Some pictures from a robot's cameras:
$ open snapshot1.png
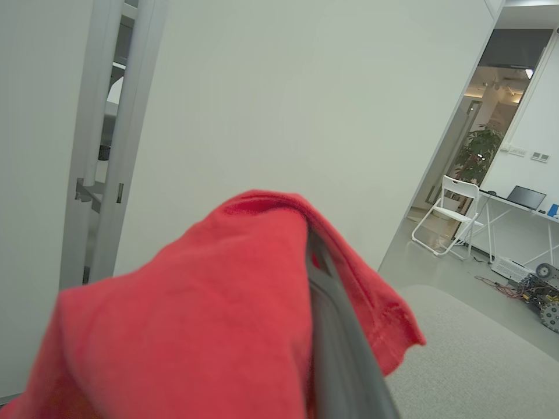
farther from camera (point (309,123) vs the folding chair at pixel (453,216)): the folding chair at pixel (453,216)
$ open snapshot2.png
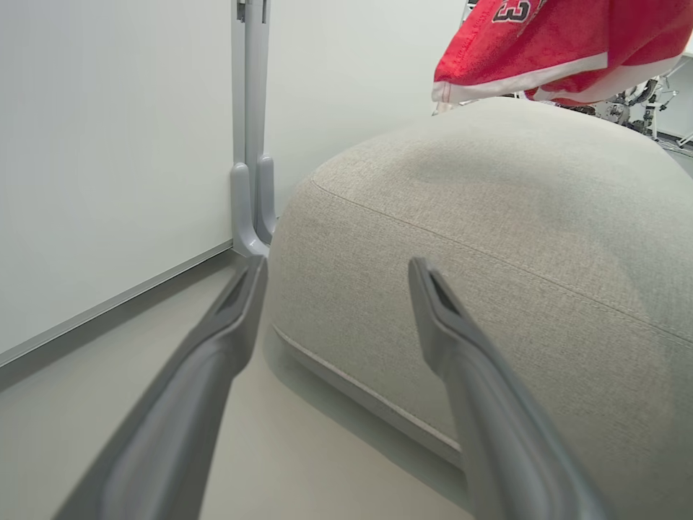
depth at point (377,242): 1.2 feet
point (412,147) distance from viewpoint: 1.5 feet
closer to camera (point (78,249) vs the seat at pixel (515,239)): the seat at pixel (515,239)
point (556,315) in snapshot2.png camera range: 1.0 feet
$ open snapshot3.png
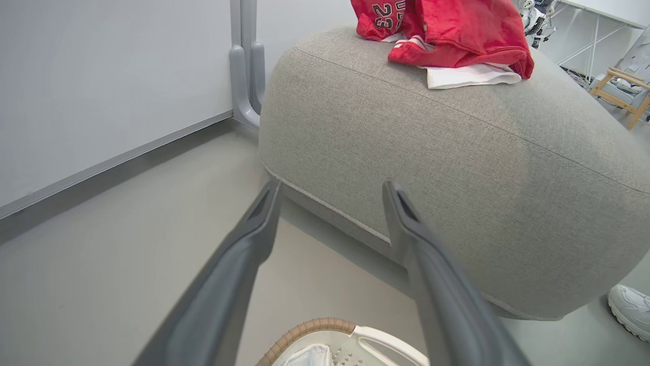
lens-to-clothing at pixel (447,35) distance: 0.9 feet
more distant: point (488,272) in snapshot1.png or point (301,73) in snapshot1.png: point (488,272) in snapshot1.png
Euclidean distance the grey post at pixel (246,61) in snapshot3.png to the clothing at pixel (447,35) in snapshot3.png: 1.6 feet
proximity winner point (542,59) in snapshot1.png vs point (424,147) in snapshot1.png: point (424,147) in snapshot1.png
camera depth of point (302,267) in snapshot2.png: 1.4 feet
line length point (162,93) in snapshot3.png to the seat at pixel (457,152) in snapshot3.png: 1.7 feet
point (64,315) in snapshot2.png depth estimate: 1.5 feet
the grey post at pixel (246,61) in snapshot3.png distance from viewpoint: 2.0 feet
